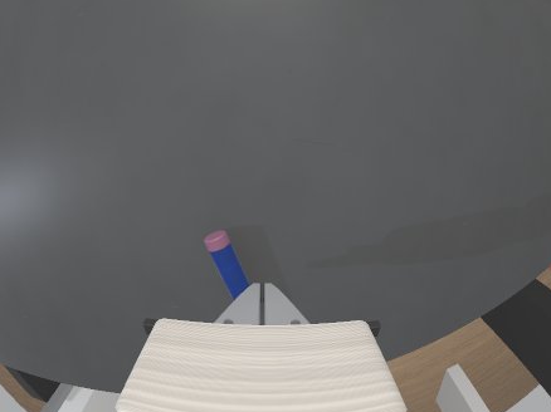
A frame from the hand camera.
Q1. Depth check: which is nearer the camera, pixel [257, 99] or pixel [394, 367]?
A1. Pixel [257, 99]

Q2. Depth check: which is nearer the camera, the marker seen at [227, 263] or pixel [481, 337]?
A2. The marker seen at [227, 263]

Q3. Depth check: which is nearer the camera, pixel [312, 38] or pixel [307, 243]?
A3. Pixel [312, 38]

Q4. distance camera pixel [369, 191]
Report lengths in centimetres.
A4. Around 18 cm

